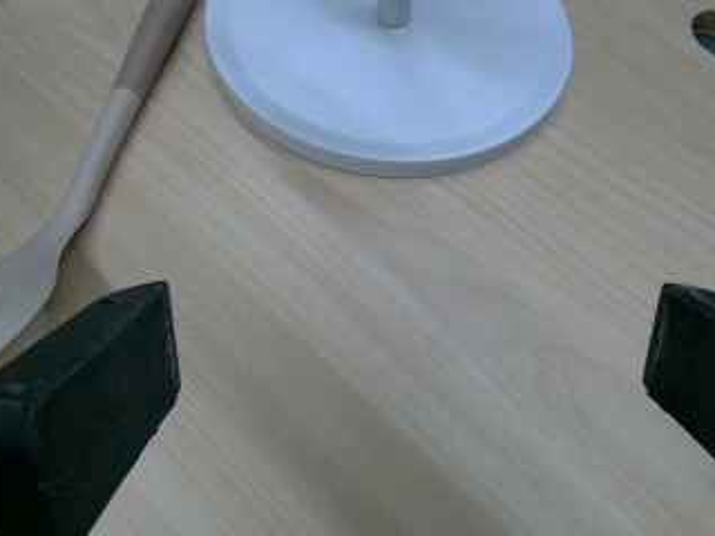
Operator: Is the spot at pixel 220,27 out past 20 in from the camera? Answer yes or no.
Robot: no
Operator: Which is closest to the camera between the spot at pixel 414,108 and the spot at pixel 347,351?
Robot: the spot at pixel 347,351
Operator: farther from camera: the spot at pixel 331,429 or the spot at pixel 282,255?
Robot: the spot at pixel 282,255
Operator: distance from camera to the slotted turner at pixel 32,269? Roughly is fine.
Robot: 8 in
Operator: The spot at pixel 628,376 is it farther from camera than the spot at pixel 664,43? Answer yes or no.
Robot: no
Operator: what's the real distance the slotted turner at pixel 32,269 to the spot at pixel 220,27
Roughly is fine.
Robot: 6 in
